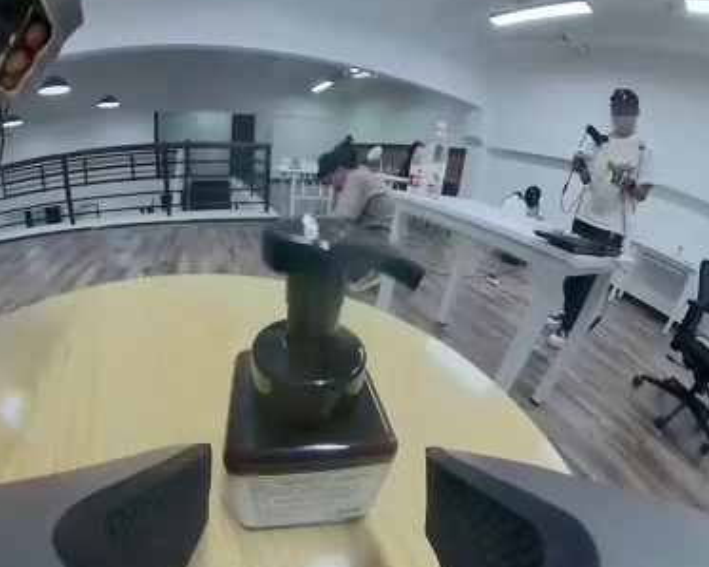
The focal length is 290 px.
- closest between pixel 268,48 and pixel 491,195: pixel 268,48
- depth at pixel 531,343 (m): 0.9
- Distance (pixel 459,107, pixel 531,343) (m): 6.3
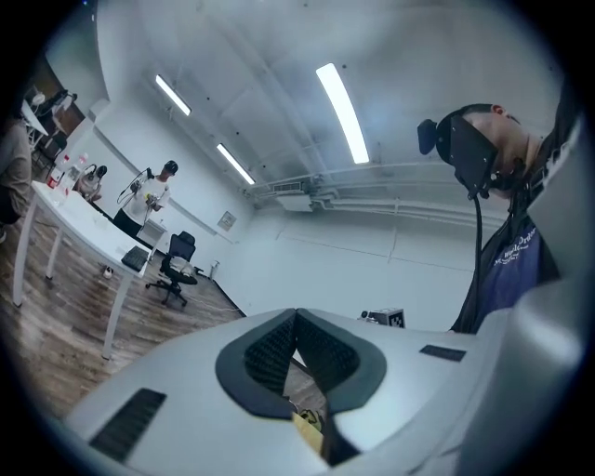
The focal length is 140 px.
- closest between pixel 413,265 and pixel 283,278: pixel 413,265
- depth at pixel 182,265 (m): 2.0
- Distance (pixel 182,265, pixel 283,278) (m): 2.1
